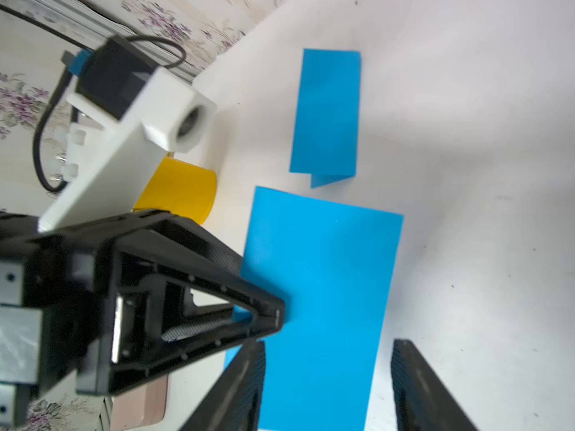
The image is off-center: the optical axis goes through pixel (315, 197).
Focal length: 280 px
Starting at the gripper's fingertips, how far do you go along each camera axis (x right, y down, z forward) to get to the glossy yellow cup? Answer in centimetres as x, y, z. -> (-21.3, -5.7, 32.1)
